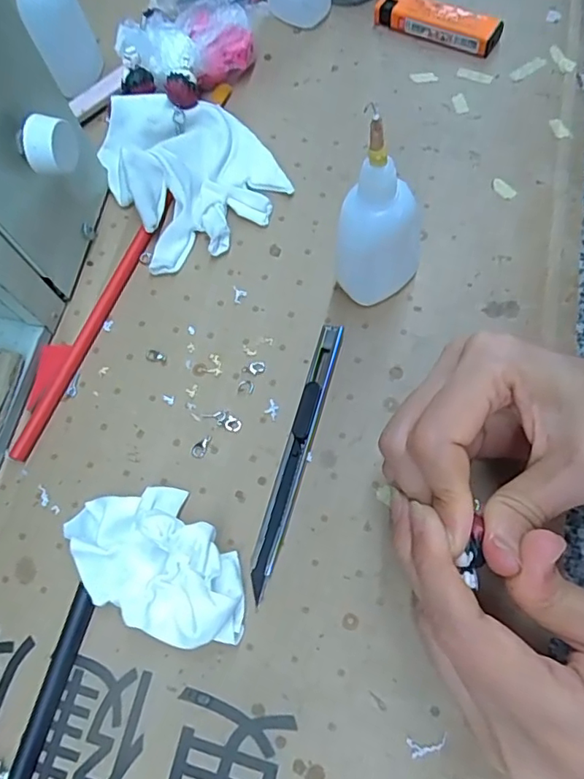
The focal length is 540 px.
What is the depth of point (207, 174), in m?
0.306
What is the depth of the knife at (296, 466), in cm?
25.6
